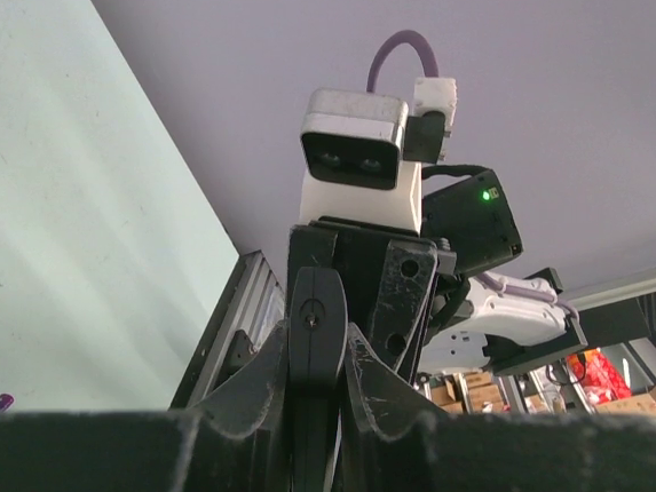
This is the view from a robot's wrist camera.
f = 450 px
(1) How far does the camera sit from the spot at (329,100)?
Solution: 7.5 in or so.
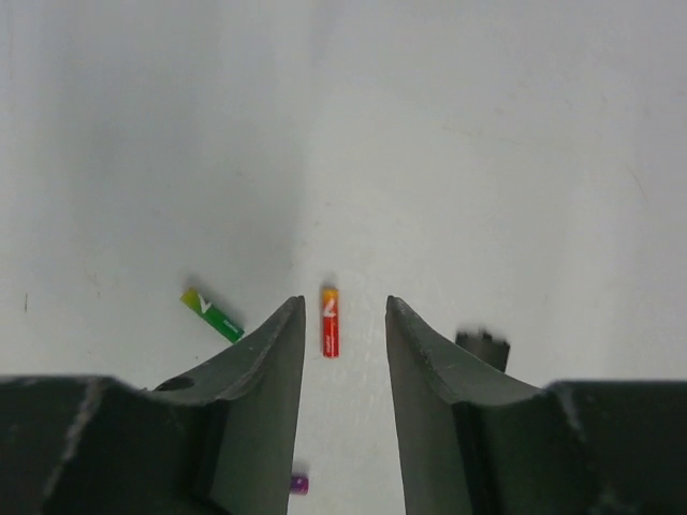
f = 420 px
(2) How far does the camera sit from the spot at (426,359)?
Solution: 3.5 in or so.
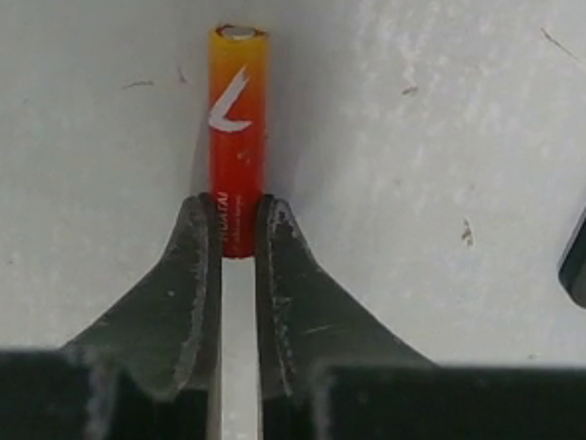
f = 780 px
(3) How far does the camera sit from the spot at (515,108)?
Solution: 5.6 in or so.
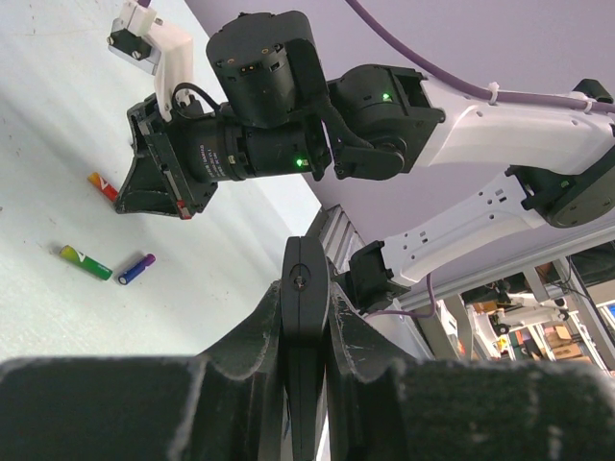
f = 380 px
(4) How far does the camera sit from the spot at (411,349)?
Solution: 33.6 in or so.
